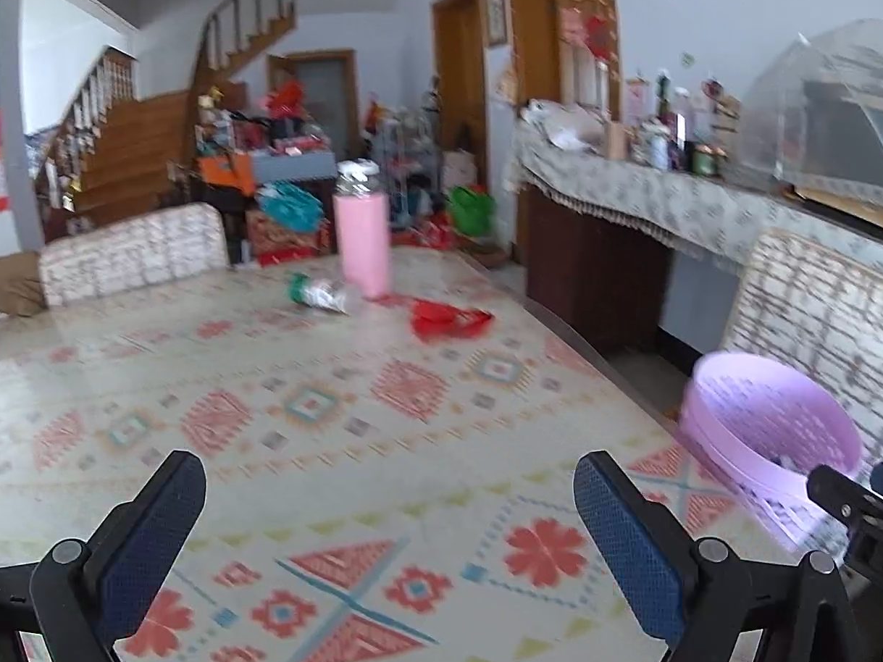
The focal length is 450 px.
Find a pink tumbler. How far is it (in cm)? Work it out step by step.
Position in the image: (362, 202)
Opposite edges: (359, 161), (366, 297)
Apparent size = √((366 − 359)² + (297 − 161)²) = 136 px
Actual size ≈ 18.5 cm
Depth = focal length × actual size ÷ apparent size = 450 × 18.5 ÷ 136 = 61.2 cm
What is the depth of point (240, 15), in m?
3.94
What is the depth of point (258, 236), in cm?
267.8
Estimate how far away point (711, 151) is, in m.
0.93
